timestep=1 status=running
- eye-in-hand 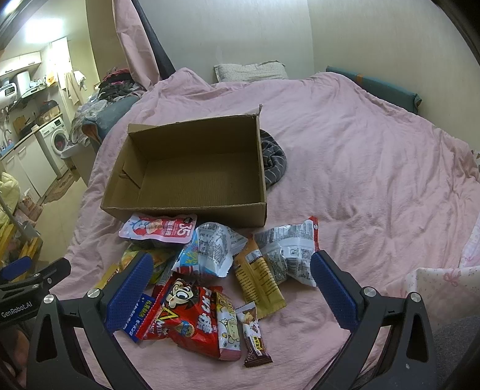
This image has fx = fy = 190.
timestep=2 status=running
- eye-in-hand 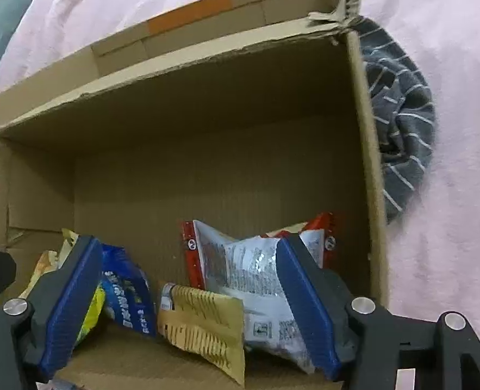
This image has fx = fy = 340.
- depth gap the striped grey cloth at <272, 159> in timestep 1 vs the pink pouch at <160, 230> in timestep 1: 17.6 centimetres
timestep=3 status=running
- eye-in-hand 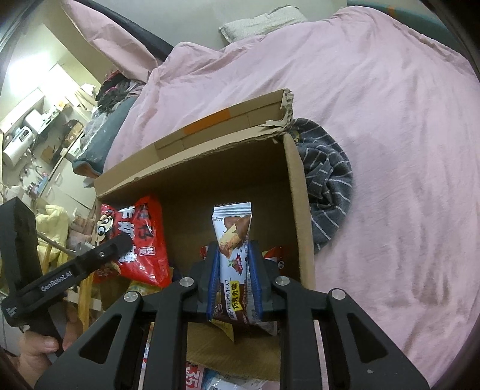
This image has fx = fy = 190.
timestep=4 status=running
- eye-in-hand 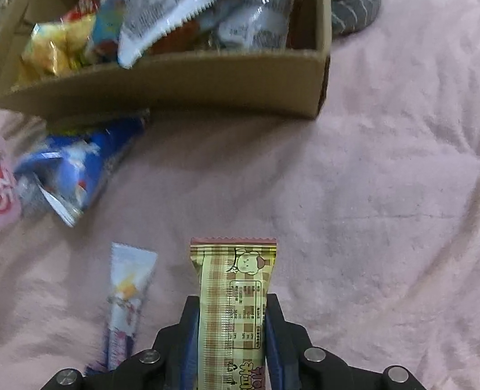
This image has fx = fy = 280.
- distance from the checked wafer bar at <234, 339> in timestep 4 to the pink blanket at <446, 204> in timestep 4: 15.5 centimetres
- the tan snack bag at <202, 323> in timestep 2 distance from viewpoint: 20.8 centimetres
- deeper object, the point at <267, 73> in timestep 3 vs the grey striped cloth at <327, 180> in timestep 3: the point at <267, 73> in timestep 3
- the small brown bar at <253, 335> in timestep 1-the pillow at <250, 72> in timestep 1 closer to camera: the small brown bar
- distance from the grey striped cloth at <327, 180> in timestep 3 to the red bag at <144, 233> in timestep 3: 21.3 centimetres
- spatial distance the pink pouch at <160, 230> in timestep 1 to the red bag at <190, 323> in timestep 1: 12.7 centimetres
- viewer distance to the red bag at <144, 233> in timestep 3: 18.1 centimetres
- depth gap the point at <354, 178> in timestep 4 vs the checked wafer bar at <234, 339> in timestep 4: 6.6 centimetres
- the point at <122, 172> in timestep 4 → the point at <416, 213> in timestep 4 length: 20.1 centimetres
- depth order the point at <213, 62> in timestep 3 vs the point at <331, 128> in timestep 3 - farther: the point at <213, 62> in timestep 3
